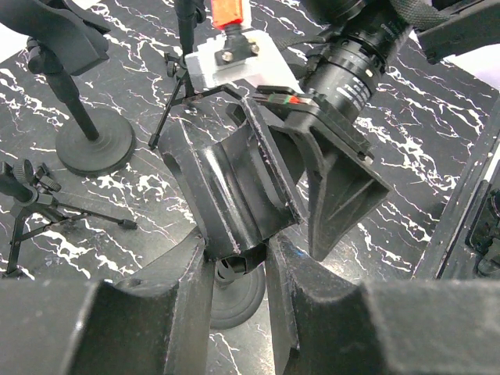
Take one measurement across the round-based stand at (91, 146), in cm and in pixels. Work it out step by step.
Actual size ~ 10.7 cm
Opposite edges: (64, 164), (129, 123)
Size in pixels = sqrt((129 - 64)**2 + (164 - 123)**2) = 77 px
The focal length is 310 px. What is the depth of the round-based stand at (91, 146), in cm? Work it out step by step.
Depth = focal length * actual size / size in pixels = 310 * 10.7 / 77 = 43.1 cm
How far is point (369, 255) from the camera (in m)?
0.438
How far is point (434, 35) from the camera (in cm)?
19.7
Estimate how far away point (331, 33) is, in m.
0.232
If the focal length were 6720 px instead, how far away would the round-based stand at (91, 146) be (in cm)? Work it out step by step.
Depth = focal length * actual size / size in pixels = 6720 * 10.7 / 77 = 933.8 cm
